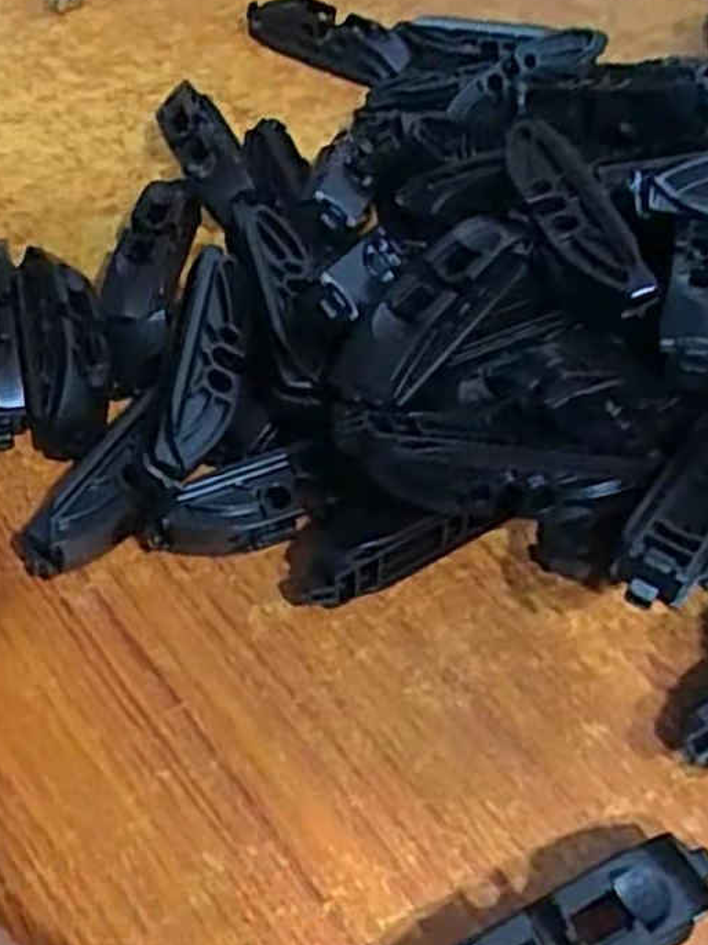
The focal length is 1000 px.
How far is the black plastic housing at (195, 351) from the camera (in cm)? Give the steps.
Endpoints: (223, 250), (167, 487)
Real size: about 6.3 cm
Size in the image = sqrt((223 - 167)^2 + (487 - 250)^2) = 244 px
Depth = focal length * real size / size in the image = 1000 * 6.3 / 244 = 25.8 cm
